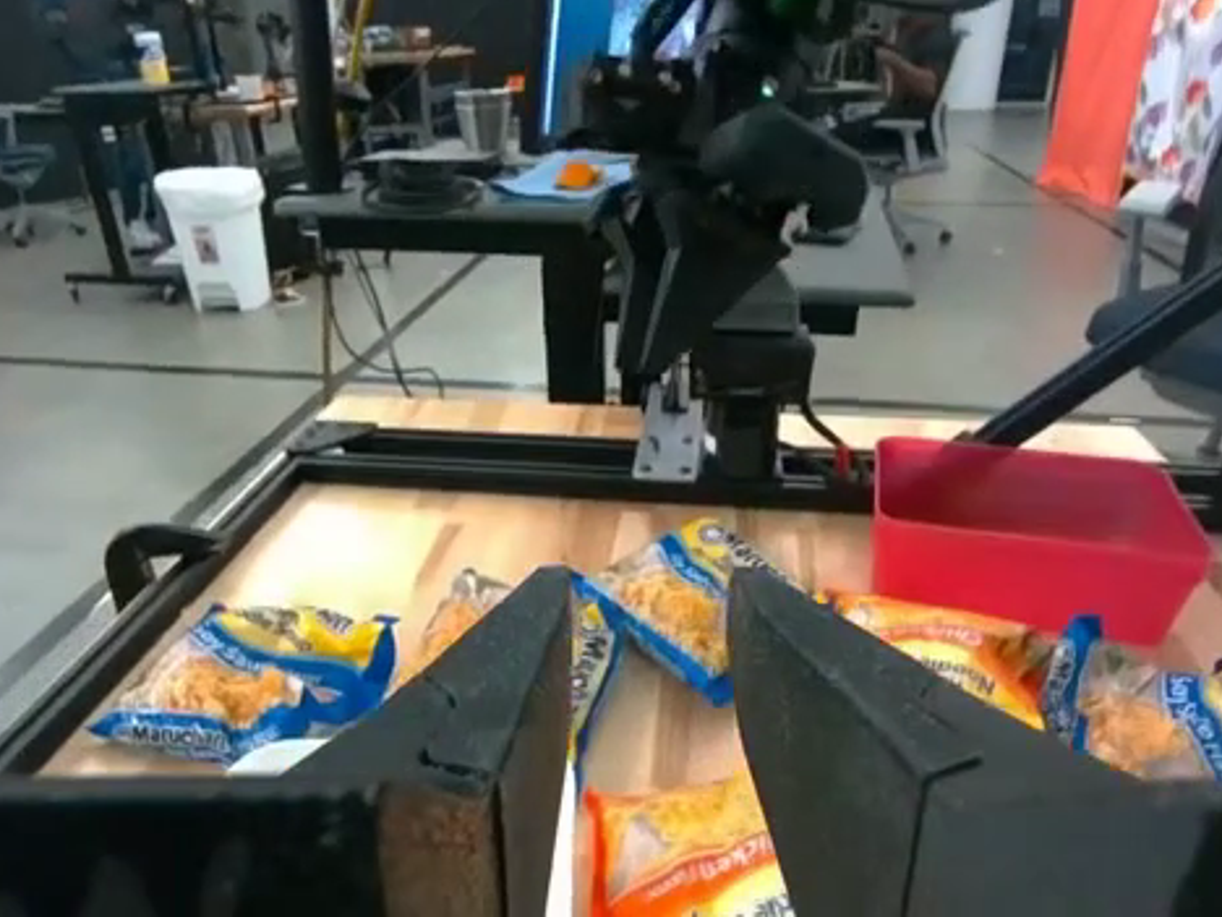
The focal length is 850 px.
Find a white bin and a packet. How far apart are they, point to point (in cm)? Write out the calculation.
White bin: pixel (210, 194), depth: about 377.6 cm
Packet: pixel (1178, 724), depth: about 39.1 cm
Gap in the image plane: about 231.2 cm
Depth gap = 377.6 - 39.1 = 338.5 cm
Distance = sqrt(gap in the image plane^2 + depth gap^2) = sqrt(231.2^2 + 338.5^2) = 409.9 cm
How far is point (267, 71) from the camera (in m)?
4.617
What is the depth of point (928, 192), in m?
5.155
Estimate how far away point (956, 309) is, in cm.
363.5
